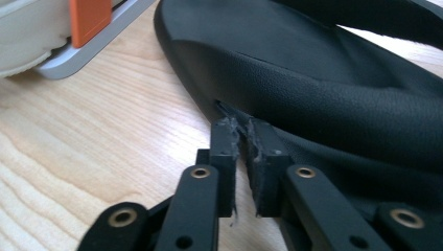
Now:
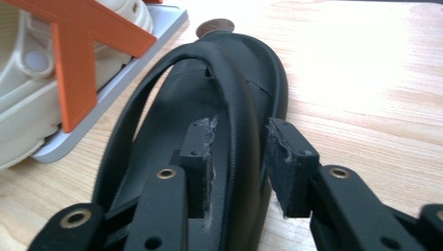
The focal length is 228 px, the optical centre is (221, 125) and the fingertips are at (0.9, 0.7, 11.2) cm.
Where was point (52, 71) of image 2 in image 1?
out of view
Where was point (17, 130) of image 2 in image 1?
[20, 31]
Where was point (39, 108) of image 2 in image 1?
[46, 10]
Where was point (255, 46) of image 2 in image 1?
out of view
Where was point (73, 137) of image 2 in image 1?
[83, 54]
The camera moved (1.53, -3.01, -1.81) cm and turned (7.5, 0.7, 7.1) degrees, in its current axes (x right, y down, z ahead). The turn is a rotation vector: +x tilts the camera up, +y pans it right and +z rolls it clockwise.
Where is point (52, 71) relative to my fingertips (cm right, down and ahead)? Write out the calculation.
Match in image 1: out of view, so can't triangulate
Depth ≈ 18.8 cm
Right of the camera = (x - centre x) * depth / focal length = (52 - 221) * 18.8 / 228 = -13.9 cm
Down from the camera = (y - centre y) * depth / focal length = (71 - 125) * 18.8 / 228 = -4.5 cm
From the fingertips = (right, down, depth) - fingertips = (-13.9, -4.5, 18.8) - (0.9, 0.7, 11.2) = (-14.8, -5.2, 7.6) cm
Would closing now pinch that exact spot? no
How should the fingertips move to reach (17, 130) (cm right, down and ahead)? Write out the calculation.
Match in image 1: (20, 31)
Lens distortion: small
With the camera's turn undone = (20, 31) rotated by (-7.5, -0.7, -7.1) degrees = (15, 88)
Shift in y = 88 - 130 = -42 px
Pixels from centre = 88 - 125 = -37 px
Depth = (focal length * move down - pixels from centre * move ahead) / shift = (228 * (-3.01) - (-37) * (-1.81)) / (-42) = (-686.28 - 66.97) / (-42) = -753.25 / (-42) = 17.9 cm
Right of the camera ≈ -16.2 cm
Down from the camera ≈ 0.4 cm
From the fingertips = (right, down, depth) - fingertips = (-16.2, 0.4, 17.9) - (0.9, 0.7, 11.2) = (-17.1, -0.3, 6.7) cm
Would closing now pinch that exact spot? no
